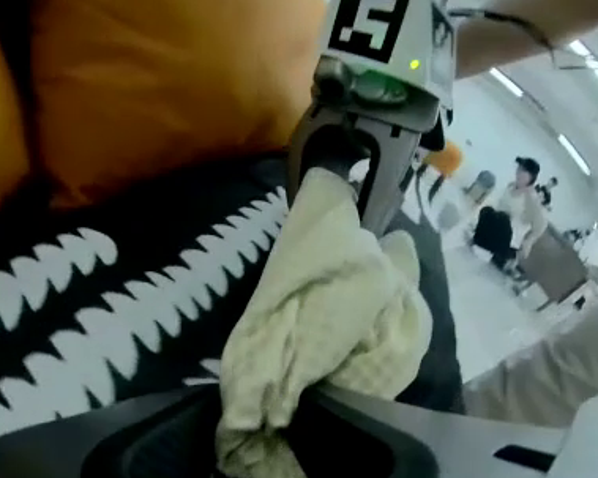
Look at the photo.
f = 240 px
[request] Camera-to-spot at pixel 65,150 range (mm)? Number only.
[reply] 124
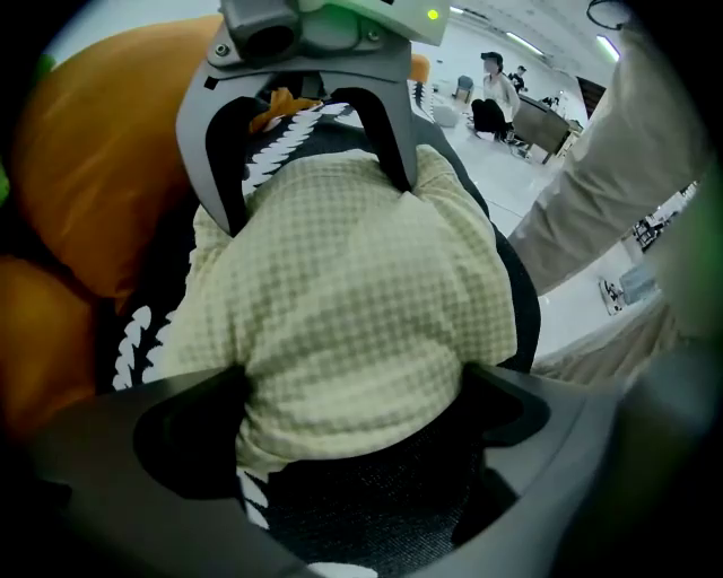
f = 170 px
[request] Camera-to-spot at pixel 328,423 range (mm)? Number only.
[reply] 71
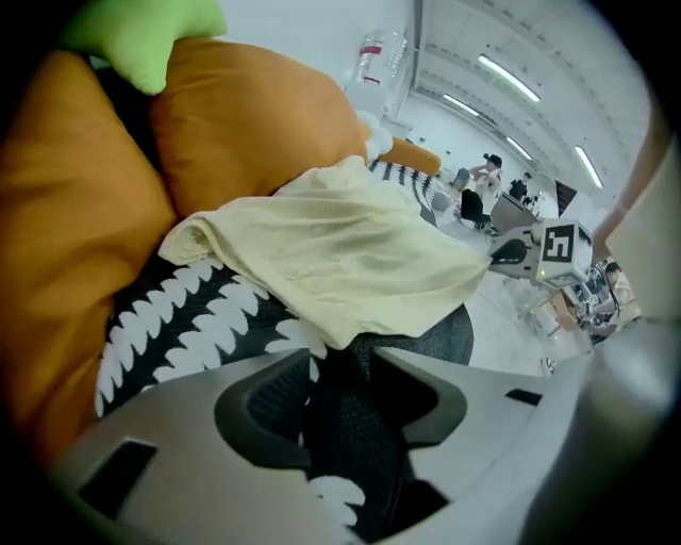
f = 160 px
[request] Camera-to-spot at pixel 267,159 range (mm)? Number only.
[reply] 202
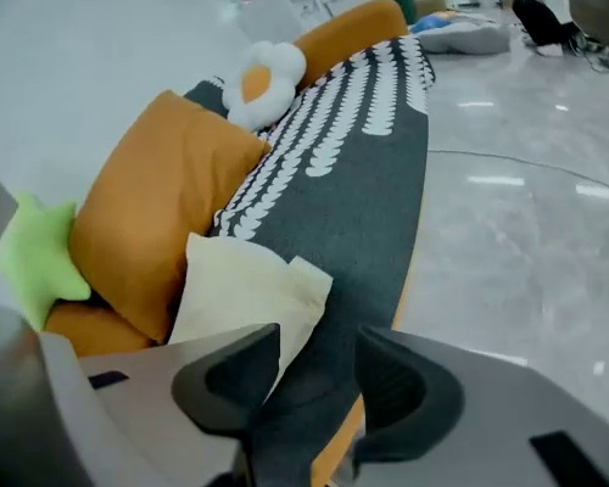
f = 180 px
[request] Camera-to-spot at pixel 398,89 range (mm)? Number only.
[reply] 257
